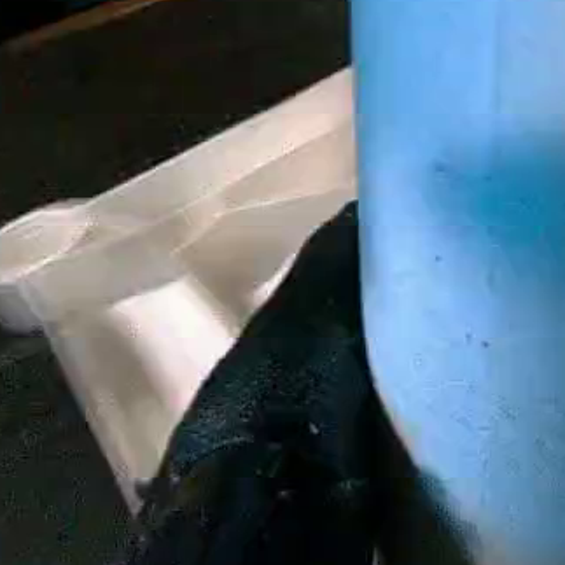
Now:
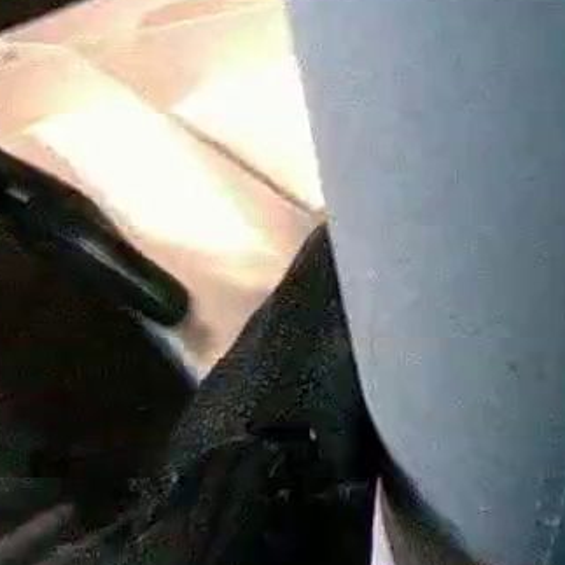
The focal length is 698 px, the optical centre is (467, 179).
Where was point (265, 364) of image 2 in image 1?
on the gripper
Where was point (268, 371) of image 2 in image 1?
on the gripper
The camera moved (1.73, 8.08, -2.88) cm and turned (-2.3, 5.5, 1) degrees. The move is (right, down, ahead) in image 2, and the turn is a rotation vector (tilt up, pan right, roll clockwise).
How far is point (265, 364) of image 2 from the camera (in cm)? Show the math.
Same point in image 1: it moves with the camera, so can't triangulate
Depth ≈ 7.5 cm
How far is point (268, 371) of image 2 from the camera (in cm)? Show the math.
Same point in image 1: it moves with the camera, so can't triangulate
Depth ≈ 7.4 cm
